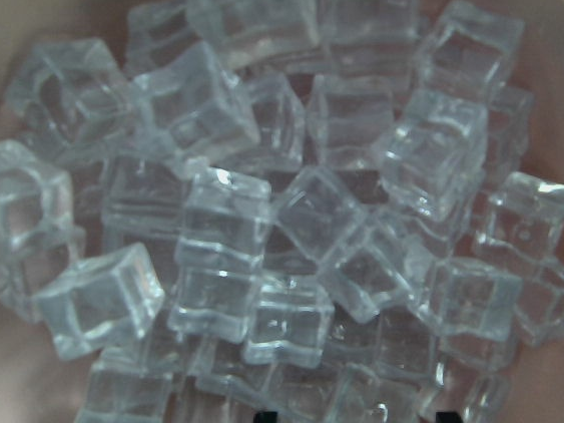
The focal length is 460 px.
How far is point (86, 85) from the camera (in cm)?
11.9
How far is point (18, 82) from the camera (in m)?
0.12
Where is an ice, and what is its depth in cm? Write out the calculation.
Position in the image: (105, 302)
Edges: (88, 258), (114, 343)
Size in pixels = sqrt((114 - 88)^2 + (343 - 258)^2) = 89 px
Real size ≈ 2.5 cm
Distance = focal length * real size / size in pixels = 460 * 2.5 / 89 = 12.9 cm
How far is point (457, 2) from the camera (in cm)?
11.5
